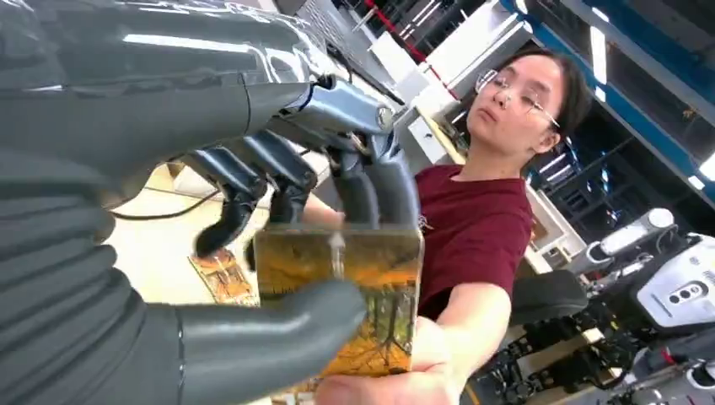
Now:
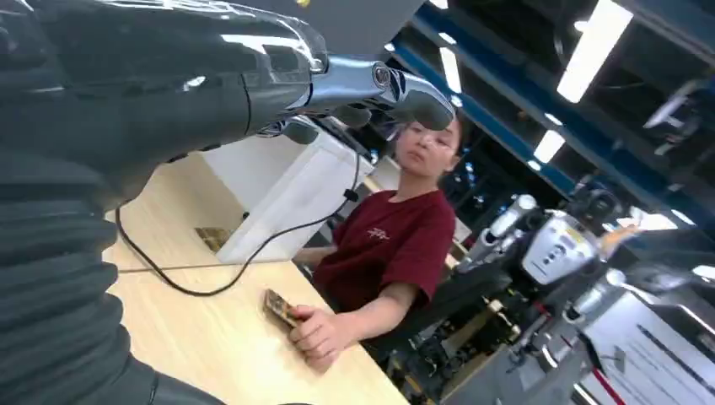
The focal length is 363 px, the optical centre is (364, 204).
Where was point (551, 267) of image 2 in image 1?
[681, 307]
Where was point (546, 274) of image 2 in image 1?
[671, 315]
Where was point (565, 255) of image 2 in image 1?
[705, 295]
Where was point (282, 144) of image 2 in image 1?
hidden
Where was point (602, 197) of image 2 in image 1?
out of view
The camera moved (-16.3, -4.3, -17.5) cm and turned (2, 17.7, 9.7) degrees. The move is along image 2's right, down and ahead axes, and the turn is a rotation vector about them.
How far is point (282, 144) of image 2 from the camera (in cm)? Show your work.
Match in image 1: hidden, so can't triangulate
Depth ~ 76.7 cm
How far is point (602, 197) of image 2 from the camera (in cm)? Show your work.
Match in image 1: out of view, so can't triangulate
Depth ~ 176.3 cm
